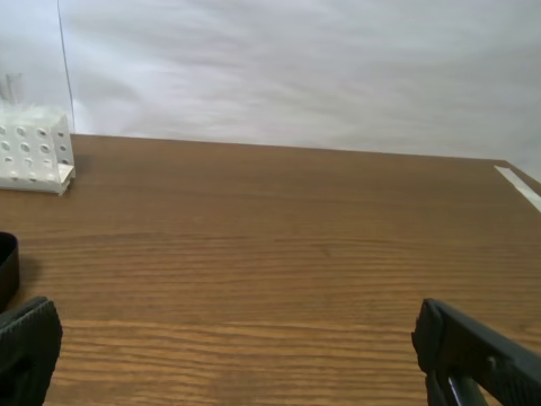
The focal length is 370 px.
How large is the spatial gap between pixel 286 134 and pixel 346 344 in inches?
16.07

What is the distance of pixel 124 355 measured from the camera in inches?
10.56

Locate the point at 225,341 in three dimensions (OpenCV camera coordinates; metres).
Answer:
(-0.037, 0.112, 0.296)

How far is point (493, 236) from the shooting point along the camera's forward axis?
50.1cm

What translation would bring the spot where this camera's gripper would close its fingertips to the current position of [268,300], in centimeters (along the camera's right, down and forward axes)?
(0.7, 5.9, 24.3)

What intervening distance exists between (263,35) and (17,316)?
55.1 cm

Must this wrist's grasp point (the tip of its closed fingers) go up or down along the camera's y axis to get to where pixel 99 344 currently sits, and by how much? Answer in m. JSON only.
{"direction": "down", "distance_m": 0.078}

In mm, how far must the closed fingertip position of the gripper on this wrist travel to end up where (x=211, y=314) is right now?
232

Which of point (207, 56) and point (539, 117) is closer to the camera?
point (207, 56)

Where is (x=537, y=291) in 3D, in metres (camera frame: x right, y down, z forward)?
(0.282, 0.094, 0.418)

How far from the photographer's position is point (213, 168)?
0.550 metres

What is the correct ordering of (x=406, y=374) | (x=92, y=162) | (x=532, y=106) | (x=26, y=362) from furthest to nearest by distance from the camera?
1. (x=532, y=106)
2. (x=92, y=162)
3. (x=406, y=374)
4. (x=26, y=362)

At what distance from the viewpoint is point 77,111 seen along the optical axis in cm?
56.7

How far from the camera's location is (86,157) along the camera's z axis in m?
0.521

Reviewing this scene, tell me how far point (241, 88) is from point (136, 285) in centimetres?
37.6

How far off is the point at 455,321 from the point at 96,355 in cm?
26.2

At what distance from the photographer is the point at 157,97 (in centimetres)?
57.7

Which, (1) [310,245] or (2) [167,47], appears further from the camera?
(2) [167,47]

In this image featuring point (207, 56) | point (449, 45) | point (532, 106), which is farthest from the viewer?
point (532, 106)

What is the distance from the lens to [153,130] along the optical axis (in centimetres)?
60.4

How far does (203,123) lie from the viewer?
0.612 metres

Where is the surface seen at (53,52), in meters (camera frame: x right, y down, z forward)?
(-0.321, -0.223, 0.517)

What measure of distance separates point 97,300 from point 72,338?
0.041 meters

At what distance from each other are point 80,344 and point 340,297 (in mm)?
233

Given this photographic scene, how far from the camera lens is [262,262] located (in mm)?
387

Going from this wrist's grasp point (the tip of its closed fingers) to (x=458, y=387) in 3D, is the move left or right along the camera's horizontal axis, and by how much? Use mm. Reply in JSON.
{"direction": "right", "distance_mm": 52}

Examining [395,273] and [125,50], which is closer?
[395,273]
